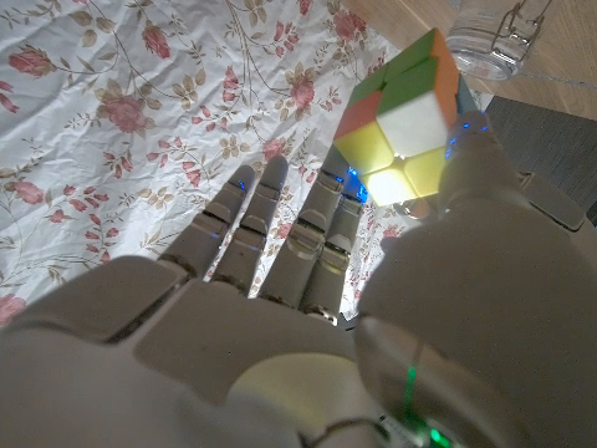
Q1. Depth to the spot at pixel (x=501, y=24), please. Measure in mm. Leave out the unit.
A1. 243

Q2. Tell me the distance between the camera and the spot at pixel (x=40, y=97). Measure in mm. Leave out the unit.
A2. 405

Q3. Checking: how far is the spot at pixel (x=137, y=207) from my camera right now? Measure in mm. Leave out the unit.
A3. 537

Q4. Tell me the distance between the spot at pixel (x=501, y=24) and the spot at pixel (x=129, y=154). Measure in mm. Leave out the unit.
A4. 534

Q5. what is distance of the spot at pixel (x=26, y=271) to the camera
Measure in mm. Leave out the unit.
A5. 499

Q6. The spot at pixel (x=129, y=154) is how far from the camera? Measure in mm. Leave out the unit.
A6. 492

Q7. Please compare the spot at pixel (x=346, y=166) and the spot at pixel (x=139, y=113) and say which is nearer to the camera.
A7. spot at pixel (x=346, y=166)

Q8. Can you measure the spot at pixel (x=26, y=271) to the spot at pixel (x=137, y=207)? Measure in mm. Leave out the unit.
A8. 217

